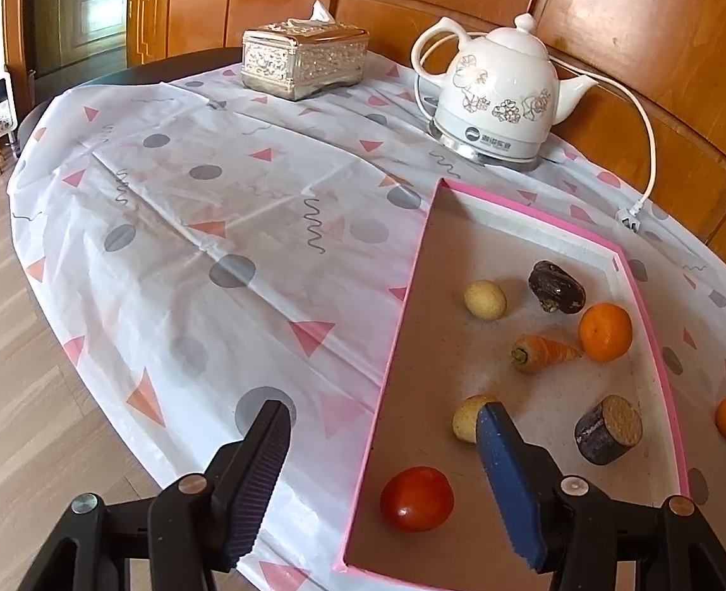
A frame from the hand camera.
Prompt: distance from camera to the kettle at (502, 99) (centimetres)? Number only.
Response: 37.5

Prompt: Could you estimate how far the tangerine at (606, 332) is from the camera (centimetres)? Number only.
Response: 21.7

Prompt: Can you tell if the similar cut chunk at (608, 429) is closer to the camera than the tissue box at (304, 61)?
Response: yep

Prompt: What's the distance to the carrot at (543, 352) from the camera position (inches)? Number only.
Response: 8.2

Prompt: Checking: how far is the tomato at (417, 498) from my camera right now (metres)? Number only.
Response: 0.136

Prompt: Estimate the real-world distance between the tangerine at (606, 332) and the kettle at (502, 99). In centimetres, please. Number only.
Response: 29.0

